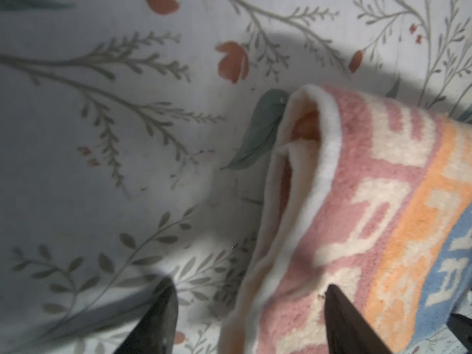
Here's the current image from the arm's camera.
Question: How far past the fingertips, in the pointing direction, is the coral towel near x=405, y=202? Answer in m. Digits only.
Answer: 0.021

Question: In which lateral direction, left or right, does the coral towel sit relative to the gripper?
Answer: right

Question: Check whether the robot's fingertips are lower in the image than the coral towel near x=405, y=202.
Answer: yes

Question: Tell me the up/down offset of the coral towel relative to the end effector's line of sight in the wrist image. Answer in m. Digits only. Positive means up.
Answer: 0.027

